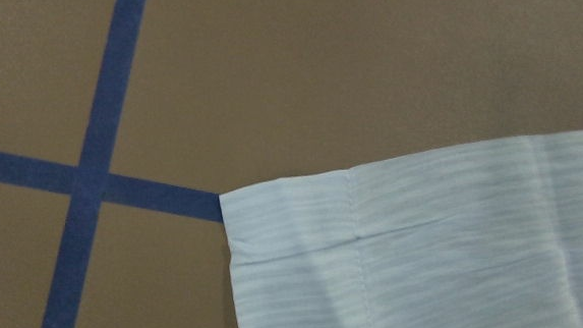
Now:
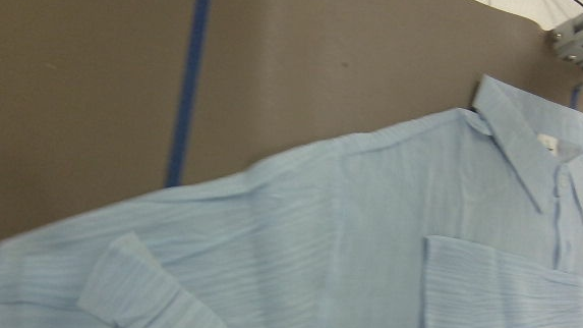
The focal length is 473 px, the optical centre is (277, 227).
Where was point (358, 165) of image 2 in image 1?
out of view
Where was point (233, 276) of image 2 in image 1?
out of view
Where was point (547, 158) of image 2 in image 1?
out of view
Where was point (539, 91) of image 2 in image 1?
out of view
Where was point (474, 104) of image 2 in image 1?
out of view
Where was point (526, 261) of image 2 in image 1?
out of view
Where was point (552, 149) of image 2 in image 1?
out of view
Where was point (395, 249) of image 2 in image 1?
out of view
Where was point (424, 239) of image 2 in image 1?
out of view
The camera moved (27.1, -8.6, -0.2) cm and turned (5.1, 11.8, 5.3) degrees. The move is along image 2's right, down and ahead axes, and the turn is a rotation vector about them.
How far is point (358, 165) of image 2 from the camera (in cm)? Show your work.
Match in image 1: out of view, so can't triangulate
Estimated depth ≈ 35.0 cm
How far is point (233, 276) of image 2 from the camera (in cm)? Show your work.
Match in image 1: out of view, so can't triangulate
Estimated depth ≈ 29.6 cm
